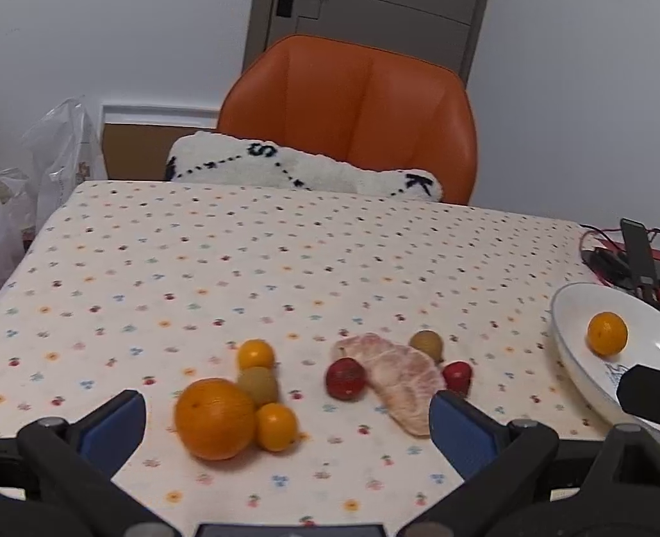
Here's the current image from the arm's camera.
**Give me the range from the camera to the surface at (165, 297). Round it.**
13 inches

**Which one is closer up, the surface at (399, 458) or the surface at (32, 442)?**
The surface at (32, 442)

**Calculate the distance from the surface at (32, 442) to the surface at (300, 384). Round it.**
9 inches

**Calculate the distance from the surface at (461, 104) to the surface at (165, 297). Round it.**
27 inches

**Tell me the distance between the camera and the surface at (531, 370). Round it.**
14 inches

